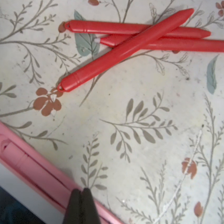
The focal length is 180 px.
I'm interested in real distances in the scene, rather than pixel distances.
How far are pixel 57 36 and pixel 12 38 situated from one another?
0.096 feet

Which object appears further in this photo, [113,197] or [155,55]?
[155,55]

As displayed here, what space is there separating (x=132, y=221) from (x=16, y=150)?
0.080 meters

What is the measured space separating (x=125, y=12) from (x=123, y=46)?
0.101ft

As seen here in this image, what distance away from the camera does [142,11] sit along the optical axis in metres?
0.138

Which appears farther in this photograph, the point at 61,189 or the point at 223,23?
the point at 223,23

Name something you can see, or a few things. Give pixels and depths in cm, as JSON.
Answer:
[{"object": "pink pen", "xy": [23, 157], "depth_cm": 9.4}, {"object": "bare table", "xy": [155, 130], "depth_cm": 13.0}, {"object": "red pens", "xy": [141, 37], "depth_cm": 12.4}]

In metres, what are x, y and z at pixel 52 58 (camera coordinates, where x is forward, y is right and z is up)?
(0.110, -0.040, 0.033)

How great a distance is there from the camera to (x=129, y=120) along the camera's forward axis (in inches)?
4.90

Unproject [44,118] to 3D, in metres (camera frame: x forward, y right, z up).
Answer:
(0.105, -0.042, -0.004)

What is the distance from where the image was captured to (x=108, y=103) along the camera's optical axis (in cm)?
12.0

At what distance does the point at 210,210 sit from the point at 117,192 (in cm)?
6.6

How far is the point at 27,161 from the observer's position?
0.310 feet

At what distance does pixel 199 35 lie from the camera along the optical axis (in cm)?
14.8

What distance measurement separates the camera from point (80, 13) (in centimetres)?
12.0

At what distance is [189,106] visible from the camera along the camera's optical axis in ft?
0.465

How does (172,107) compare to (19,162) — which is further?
(172,107)

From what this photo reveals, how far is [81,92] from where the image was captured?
115 millimetres
